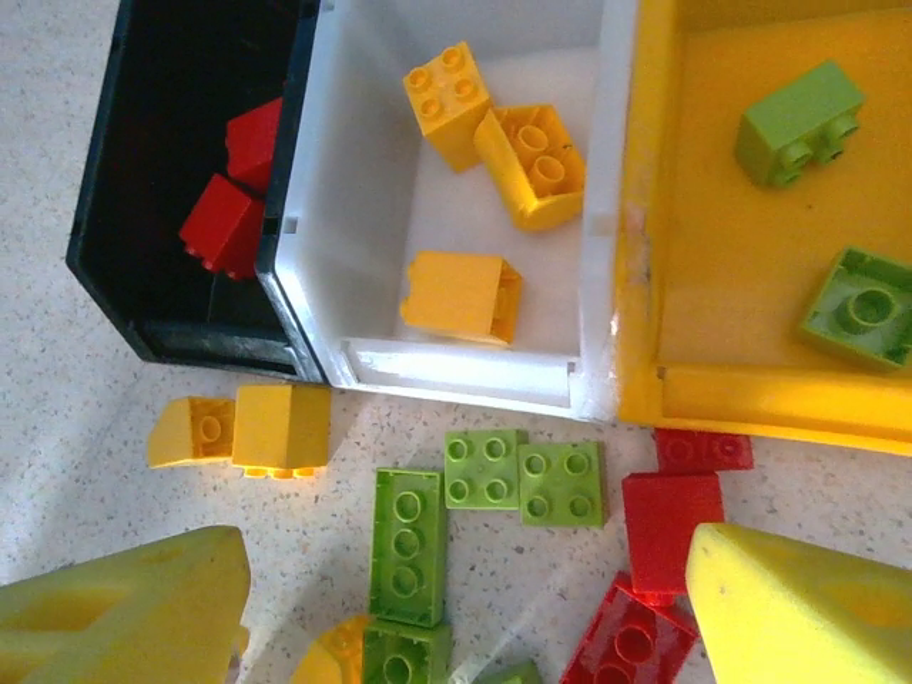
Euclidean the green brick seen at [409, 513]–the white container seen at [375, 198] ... 13.9 centimetres
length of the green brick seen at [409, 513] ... 6.4 centimetres
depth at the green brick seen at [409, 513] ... 24.5 centimetres
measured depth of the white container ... 24.5 centimetres
